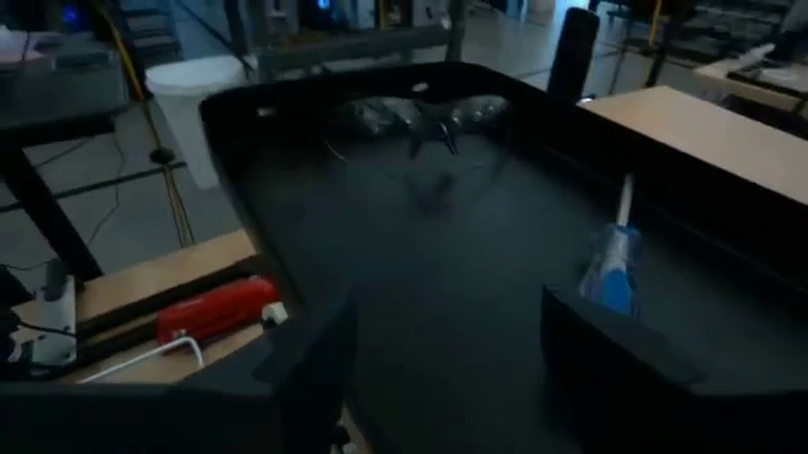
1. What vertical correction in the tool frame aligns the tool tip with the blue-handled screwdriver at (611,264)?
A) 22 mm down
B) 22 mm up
A) 22 mm down
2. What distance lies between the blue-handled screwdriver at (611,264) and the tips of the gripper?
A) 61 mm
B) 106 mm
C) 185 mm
B) 106 mm
